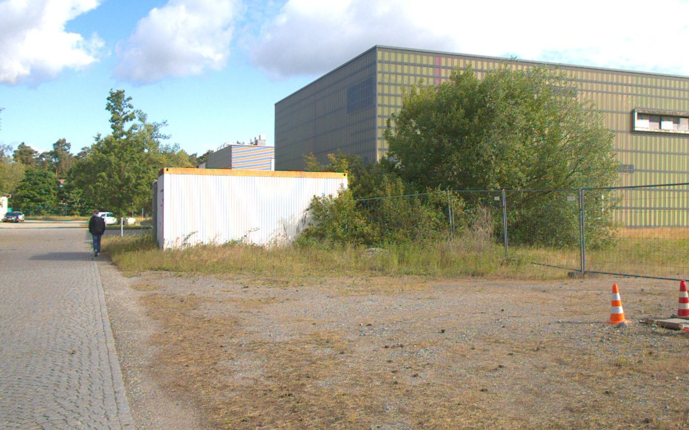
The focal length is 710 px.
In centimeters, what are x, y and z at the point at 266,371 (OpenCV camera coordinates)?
(-76, 146, 695)

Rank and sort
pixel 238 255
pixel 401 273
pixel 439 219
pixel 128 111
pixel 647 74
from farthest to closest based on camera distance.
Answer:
pixel 128 111 > pixel 647 74 > pixel 439 219 > pixel 238 255 > pixel 401 273

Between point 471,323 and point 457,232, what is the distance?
14.9 metres

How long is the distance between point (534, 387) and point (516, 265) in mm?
10549

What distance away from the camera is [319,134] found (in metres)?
49.7

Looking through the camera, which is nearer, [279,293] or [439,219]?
[279,293]

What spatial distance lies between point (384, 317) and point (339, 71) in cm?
3703

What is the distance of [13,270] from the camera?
1950 centimetres

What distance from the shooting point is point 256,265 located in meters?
19.2

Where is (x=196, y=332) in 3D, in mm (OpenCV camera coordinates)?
(-1901, 1447, 9173)

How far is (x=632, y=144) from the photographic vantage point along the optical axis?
4601 cm

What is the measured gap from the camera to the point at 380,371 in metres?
6.86

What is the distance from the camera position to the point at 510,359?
744cm

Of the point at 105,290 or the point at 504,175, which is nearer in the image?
the point at 105,290

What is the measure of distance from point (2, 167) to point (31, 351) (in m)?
41.0

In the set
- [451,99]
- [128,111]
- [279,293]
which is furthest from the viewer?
[128,111]

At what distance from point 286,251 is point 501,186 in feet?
25.9

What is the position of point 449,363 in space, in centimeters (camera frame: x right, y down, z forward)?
(106, 143, 717)

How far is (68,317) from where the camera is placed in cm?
1049

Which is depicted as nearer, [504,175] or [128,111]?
[504,175]

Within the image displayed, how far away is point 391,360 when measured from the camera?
7.36m

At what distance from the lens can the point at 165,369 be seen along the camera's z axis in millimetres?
6940

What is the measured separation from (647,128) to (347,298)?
3949 cm
